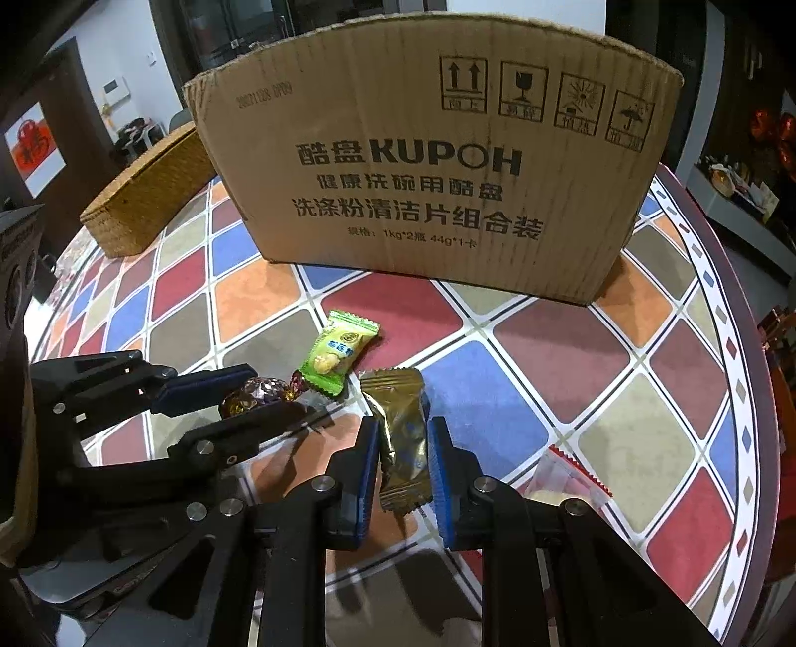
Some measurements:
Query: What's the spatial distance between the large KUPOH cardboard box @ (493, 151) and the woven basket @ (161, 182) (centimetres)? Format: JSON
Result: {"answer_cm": 40.2}
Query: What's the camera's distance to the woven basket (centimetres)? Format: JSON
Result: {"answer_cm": 26.2}
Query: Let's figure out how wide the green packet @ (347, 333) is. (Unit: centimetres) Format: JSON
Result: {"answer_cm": 2.3}
